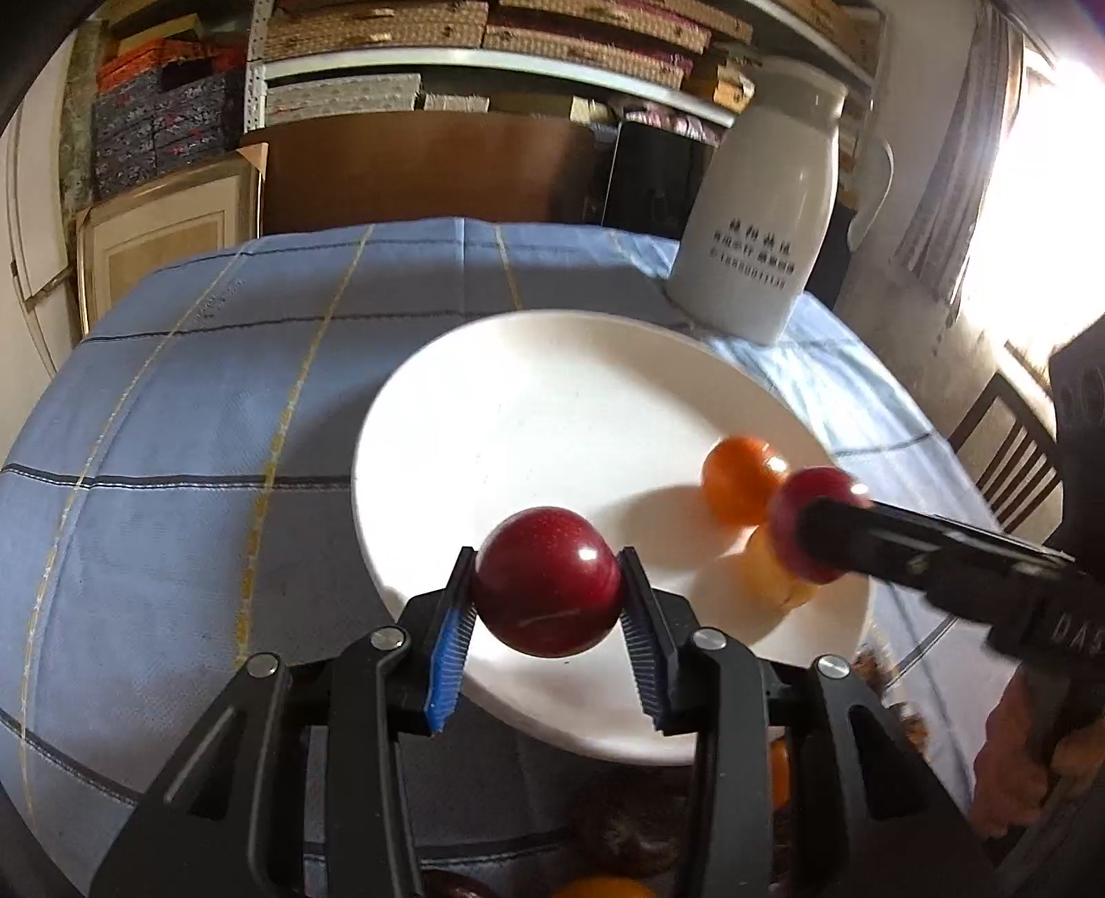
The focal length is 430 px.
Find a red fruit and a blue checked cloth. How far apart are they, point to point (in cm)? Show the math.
Red fruit: pixel (546, 584), depth: about 9.4 cm
Blue checked cloth: pixel (205, 372), depth: about 22.4 cm
Offset in the image plane: about 25.6 cm
Depth offset = 22.4 - 9.4 = 13.0 cm
Total distance = sqrt(offset in the image plane^2 + depth offset^2) = sqrt(25.6^2 + 13.0^2) = 28.7 cm
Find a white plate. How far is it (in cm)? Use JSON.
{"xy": [600, 416], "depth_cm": 24.7}
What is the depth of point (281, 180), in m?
0.72
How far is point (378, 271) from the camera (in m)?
0.36
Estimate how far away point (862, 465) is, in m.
0.28
